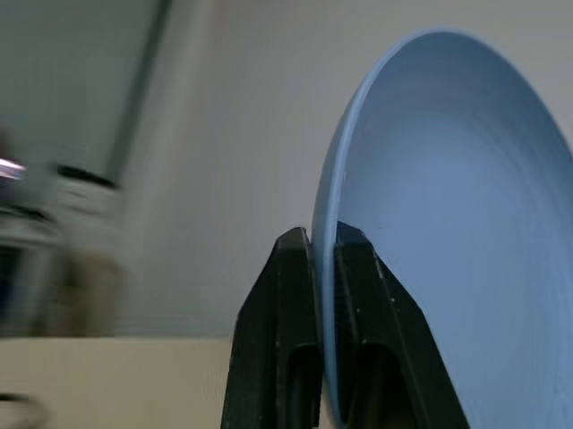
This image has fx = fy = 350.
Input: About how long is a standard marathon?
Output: About 42.2 kilometres
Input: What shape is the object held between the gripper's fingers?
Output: It is round and shallow with a raised rim, and looks like an oval from this angle.
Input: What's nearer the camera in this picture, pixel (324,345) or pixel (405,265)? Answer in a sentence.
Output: Between pixel (324,345) and pixel (405,265), the one that comes first in depth is pixel (324,345).
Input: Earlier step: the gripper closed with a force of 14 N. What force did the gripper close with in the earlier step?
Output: The gripper closed with a force of 14 N.
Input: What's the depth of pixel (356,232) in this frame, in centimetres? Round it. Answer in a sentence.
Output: Seen from the camera, pixel (356,232) lies at a depth of 8 centimeters.
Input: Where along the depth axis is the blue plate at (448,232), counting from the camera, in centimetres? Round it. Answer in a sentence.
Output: Relative to the camera, the blue plate at (448,232) sits at a depth of 14 centimeters.
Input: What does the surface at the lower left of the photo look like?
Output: A plain, pale cream flat surface
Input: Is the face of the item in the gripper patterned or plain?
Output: Plain and smooth
